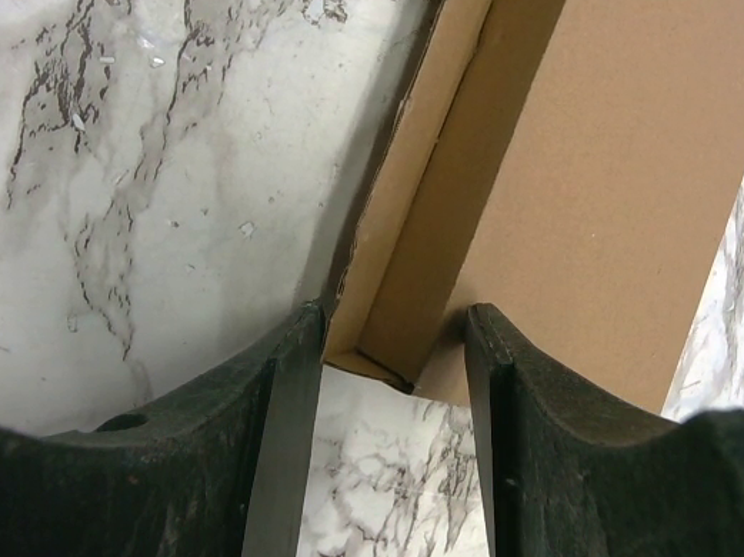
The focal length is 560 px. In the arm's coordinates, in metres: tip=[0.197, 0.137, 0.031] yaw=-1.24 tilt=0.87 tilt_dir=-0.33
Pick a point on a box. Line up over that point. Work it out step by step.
Box: at (580, 119)
Going straight down, the gripper lands at: (383, 307)
Gap right in the picture: about 0.057 m
Gap up in the picture: about 0.049 m
Picture right, in the arm's axes = (cos(yaw), sin(yaw)) = (cos(-1.24), sin(-1.24)) = (0.325, -0.946)
Picture up, in the arm's axes = (-sin(yaw), cos(yaw)) = (0.946, 0.325)
Move = gap right * picture right + gap up * picture up = 0.057 * (0.325, -0.946) + 0.049 * (0.946, 0.325) = (0.065, -0.038) m
Goal = tip + move = (0.197, 0.137) + (0.065, -0.038) = (0.262, 0.099) m
Length of the move = sqrt(0.065^2 + (-0.038)^2) = 0.075 m
Already lined up (within 0.02 m)? 0.075 >= 0.02, so no
